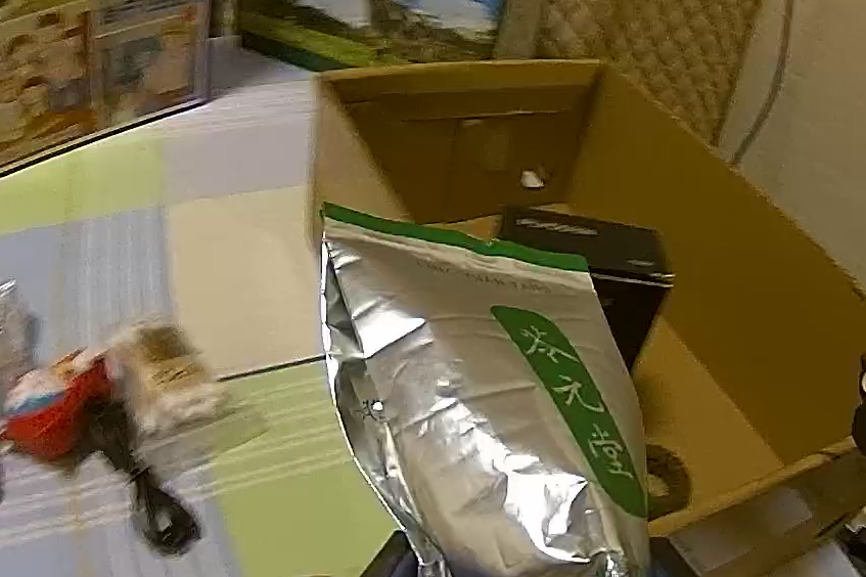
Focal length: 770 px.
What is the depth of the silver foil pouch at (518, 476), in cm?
14.8
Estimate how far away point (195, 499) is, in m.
0.361
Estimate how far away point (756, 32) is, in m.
0.969
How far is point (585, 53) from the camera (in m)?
0.850
